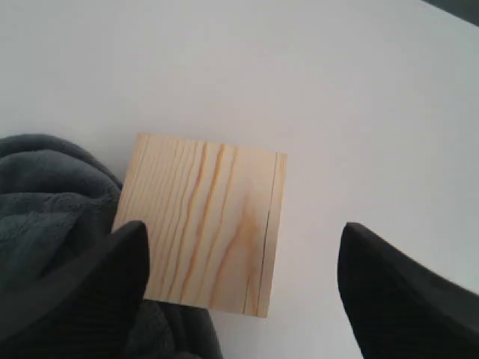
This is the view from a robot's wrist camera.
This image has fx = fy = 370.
Operator: Depth to the cube, please. Use centimeters. Leave out the unit.
Robot: 16.5
Operator: What's the grasp width for the cube? Use centimeters. Leave out the unit.
Robot: 7.3
